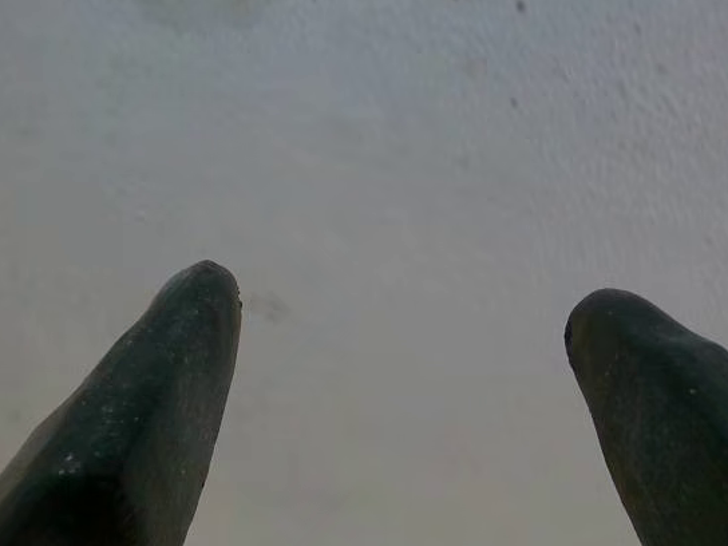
Input: Assess if pixel (146,360) is at a larger distance from the camera than pixel (103,131).
Options: Yes | No
Output: No
Input: Assess if pixel (351,475) is at a larger distance from the camera than pixel (71,87).
Options: No | Yes
Output: Yes
Input: Assess if pixel (189,222) is at a larger distance from the camera than pixel (162,370).
Options: Yes | No
Output: Yes
Input: Depth estimate for pixel (440,356), please.
Options: 43.0cm | 18.7cm | 12.4cm | 28.4cm
Output: 28.4cm
